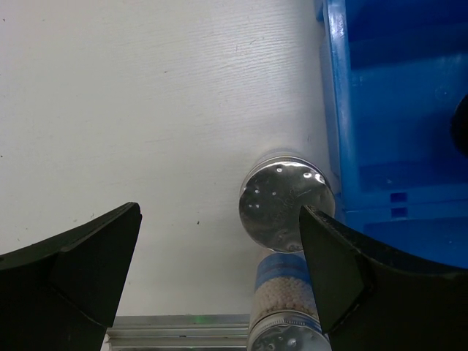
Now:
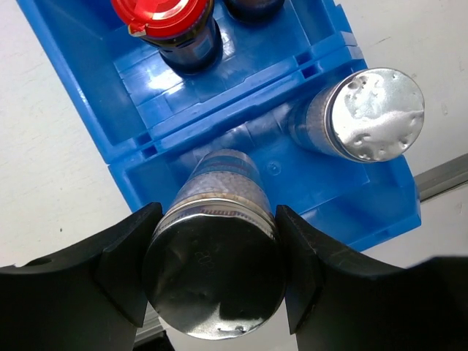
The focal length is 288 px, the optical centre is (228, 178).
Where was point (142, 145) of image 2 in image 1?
[393, 202]
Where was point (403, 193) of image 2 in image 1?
out of view
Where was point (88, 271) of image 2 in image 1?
on the gripper
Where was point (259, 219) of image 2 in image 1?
moved
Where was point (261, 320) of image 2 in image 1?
moved
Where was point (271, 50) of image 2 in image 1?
out of view
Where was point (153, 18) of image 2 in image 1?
out of view
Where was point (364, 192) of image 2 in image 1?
out of view
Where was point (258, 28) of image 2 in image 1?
out of view
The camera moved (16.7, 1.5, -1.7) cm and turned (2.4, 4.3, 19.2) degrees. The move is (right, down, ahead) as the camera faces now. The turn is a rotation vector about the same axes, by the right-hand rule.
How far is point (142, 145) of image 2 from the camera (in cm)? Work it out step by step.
Same point in image 1: (393, 202)
Lens distortion: small
Without the rotation = (393, 202) rotated by (-2.4, -4.3, -19.2) degrees = (367, 163)
Disparity in x = 367 - 142 = 225 px
Pixels from centre = 367 - 228 = 139 px
Depth = (focal length × move right - pixels from centre × move ahead) / disparity = (288 × 16.7 - 139 × (-1.7)) / 225 = (4809.6 - (-236.3)) / 225 = 5045.9 / 225 = 22.4 cm
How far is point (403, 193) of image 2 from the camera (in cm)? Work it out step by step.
Same point in image 1: out of view, so can't triangulate
Depth ≈ 26.8 cm
